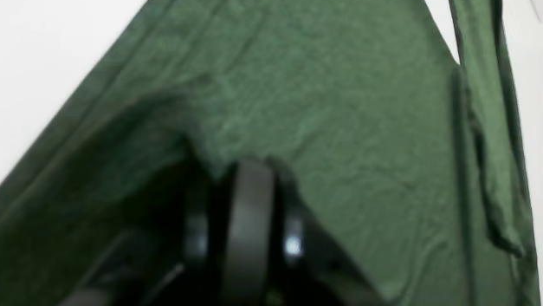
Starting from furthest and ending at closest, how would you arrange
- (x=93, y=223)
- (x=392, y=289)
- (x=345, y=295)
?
(x=392, y=289)
(x=93, y=223)
(x=345, y=295)

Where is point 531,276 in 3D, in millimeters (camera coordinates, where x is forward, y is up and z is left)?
(550, -144, -301)

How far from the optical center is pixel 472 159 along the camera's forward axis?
0.468m

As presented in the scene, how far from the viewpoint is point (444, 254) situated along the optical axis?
0.403 meters

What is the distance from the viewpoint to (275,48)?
274 millimetres

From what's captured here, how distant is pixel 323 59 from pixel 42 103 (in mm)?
182

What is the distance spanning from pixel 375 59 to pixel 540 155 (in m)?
0.401

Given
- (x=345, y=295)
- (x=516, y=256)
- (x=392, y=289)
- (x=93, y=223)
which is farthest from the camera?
(x=516, y=256)

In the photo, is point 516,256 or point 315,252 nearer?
point 315,252

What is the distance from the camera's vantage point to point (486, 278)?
1.508ft

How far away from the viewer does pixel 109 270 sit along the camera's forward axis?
80mm

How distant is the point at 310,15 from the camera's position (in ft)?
0.993

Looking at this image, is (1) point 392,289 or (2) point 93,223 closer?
(2) point 93,223

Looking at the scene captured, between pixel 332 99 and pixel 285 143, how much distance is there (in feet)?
0.191

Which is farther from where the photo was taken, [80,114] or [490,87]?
[490,87]

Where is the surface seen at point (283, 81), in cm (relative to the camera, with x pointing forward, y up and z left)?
(27.6, 3.9, -0.6)

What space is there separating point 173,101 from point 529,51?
596 millimetres

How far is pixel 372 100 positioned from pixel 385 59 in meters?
0.040

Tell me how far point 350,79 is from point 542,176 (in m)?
0.430

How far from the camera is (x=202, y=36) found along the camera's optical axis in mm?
233

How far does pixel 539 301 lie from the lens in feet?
1.840

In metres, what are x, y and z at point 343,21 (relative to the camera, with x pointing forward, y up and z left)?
(0.329, 0.085, -0.046)

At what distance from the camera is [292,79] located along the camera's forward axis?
0.283 metres
